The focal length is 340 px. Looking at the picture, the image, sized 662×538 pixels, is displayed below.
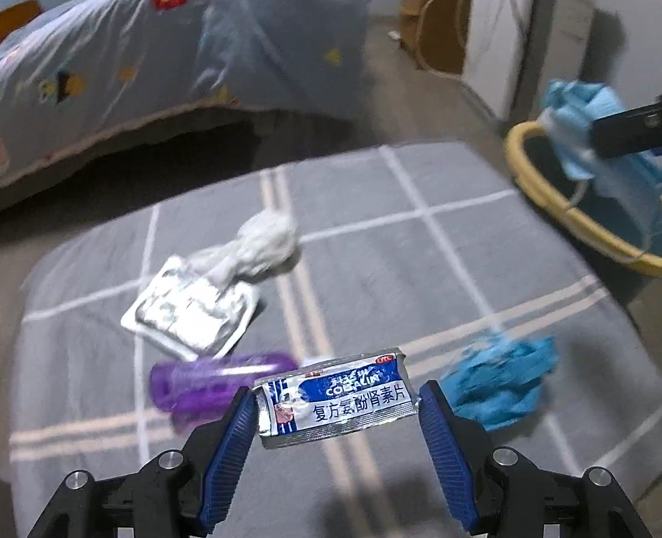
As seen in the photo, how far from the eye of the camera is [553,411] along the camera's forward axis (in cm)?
16.9

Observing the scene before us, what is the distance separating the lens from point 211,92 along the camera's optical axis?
20.56 inches

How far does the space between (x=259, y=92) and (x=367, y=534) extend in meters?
0.597

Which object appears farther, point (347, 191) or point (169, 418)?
point (347, 191)

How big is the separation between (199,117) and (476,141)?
70.4cm

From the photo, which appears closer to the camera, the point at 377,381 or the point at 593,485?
the point at 593,485

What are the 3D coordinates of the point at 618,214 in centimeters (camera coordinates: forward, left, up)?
(36.5, -41.4, 9.4)

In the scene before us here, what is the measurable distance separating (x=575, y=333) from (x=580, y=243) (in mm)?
105

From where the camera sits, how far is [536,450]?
0.155m

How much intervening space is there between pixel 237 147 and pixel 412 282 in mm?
724

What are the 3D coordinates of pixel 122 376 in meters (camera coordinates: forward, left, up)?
(0.200, 0.147, -0.071)

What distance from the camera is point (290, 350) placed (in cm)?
21.3

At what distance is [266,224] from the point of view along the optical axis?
0.274m

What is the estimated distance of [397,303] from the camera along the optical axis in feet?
0.759

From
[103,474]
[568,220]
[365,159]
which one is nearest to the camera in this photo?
[103,474]

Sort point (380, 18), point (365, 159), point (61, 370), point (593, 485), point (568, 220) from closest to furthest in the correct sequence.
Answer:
point (593, 485) → point (61, 370) → point (568, 220) → point (365, 159) → point (380, 18)

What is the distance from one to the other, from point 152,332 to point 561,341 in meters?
0.295

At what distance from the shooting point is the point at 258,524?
141 millimetres

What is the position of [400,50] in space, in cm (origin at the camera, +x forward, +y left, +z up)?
(156.2, -35.8, 119.3)

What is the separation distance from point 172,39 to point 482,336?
657 millimetres

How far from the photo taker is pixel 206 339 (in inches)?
8.36

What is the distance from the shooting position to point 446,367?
7.81 inches

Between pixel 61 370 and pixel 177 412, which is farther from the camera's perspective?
pixel 61 370
